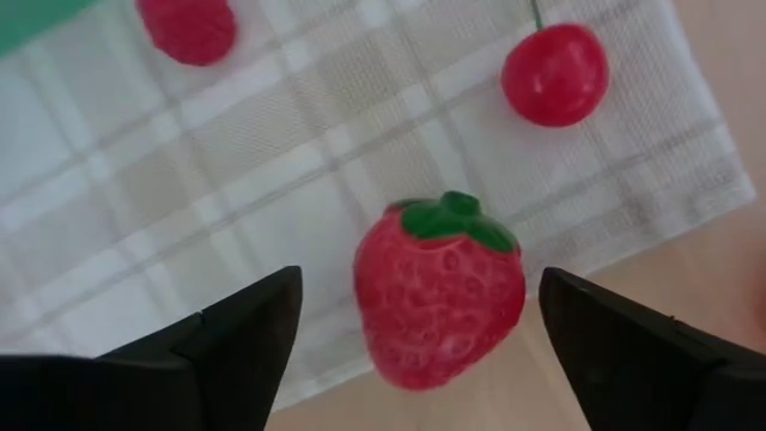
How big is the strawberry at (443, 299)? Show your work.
True size ≈ 4.0 cm
Opposite edges: (421, 199), (460, 372)
Apparent size = √((460 - 421)² + (372 - 199)²) = 177 px
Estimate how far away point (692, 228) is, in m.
0.108
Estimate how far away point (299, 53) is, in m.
0.113
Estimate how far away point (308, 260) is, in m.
0.117
